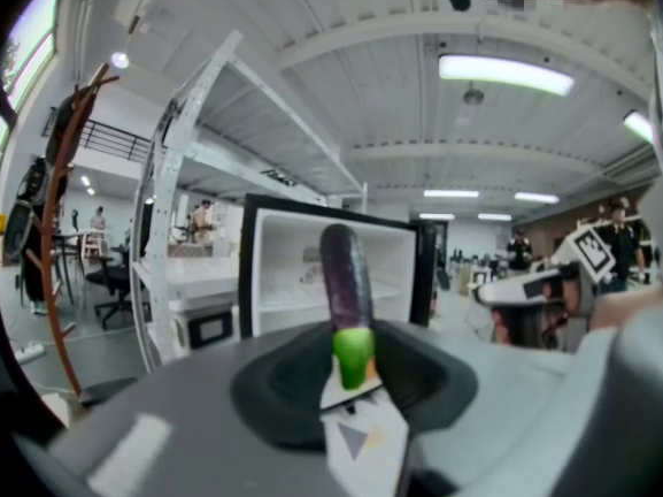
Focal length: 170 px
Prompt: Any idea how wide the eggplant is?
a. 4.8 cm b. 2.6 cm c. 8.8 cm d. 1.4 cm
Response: b.

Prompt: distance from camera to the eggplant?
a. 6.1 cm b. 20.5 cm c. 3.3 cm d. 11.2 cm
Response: d.

